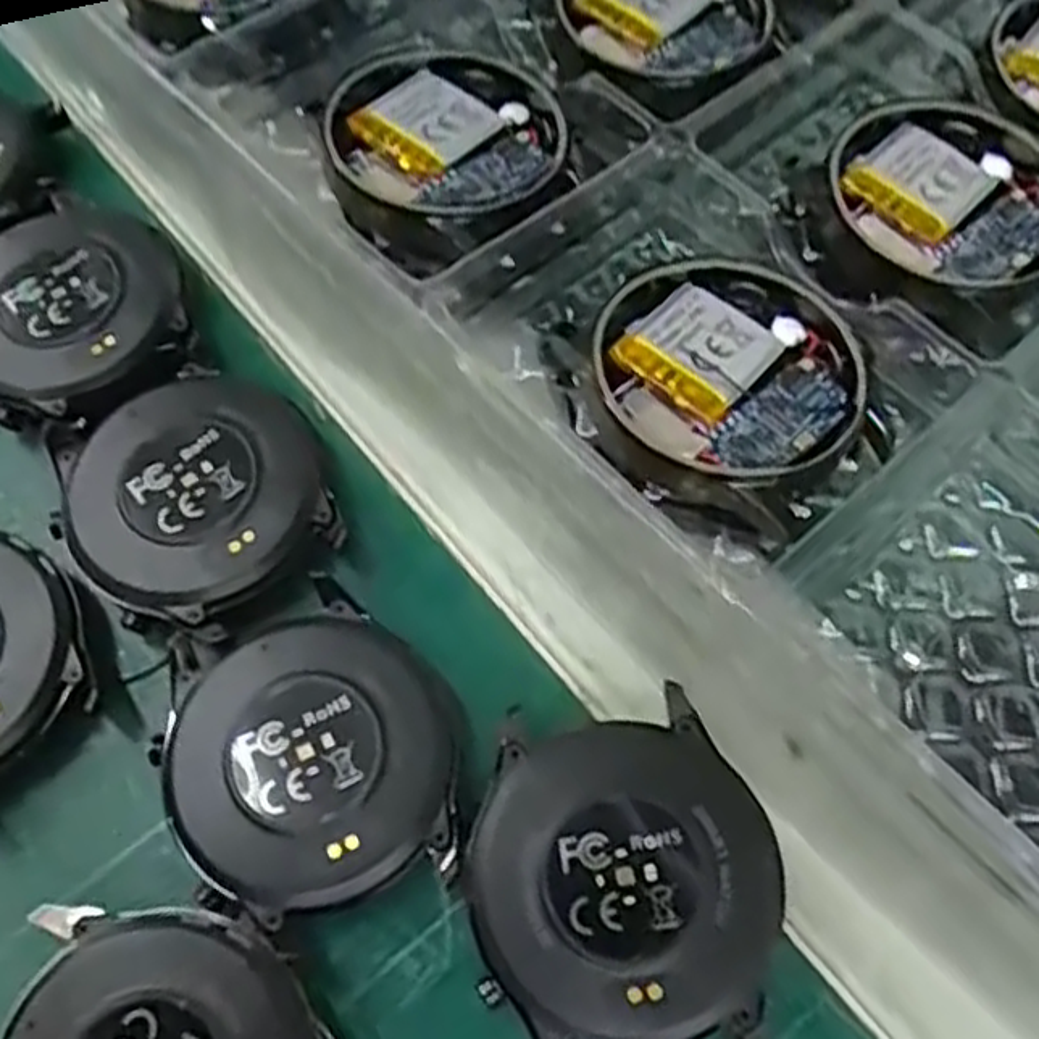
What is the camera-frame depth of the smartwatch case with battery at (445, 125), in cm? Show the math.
Opposite edges: (322, 135), (567, 135)
True size across the line of sight ≈ 4.6 cm
Apparent size = 567 − 322 = 245 px
Focal length ≈ 1040 px
Depth = focal length × true size / apparent size = 1040 × 4.6 / 245 = 19.5 cm
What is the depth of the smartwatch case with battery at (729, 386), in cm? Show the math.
Opposite edges: (595, 383), (868, 383)
True size across the line of sight ≈ 4.5 cm
Apparent size = 868 − 595 = 273 px
Depth = focal length × true size / apparent size = 1040 × 4.5 / 273 = 17.1 cm
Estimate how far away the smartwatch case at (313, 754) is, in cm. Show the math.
Opposite edges: (327, 578), (325, 908)
True size across the line of sight ≈ 5.2 cm
Apparent size = √((327 − 325)² + (908 − 578)²) = 330 px
Depth = focal length × true size / apparent size = 1040 × 5.2 / 330 = 16.4 cm
